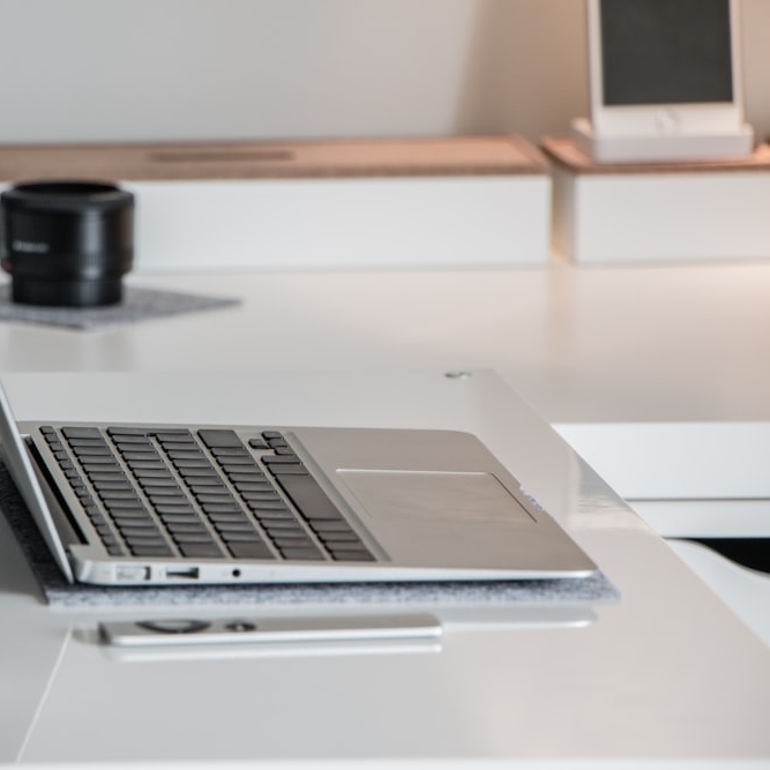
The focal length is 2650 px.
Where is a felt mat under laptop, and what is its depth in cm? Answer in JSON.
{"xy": [260, 595], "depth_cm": 85.8}
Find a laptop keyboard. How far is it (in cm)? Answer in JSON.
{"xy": [202, 495], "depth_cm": 91.6}
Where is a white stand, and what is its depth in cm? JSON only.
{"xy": [662, 146], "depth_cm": 175.1}
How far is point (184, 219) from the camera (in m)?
1.717
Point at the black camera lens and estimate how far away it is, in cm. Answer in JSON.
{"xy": [66, 241], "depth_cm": 156.0}
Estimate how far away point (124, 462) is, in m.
0.949
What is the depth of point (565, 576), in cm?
86.9
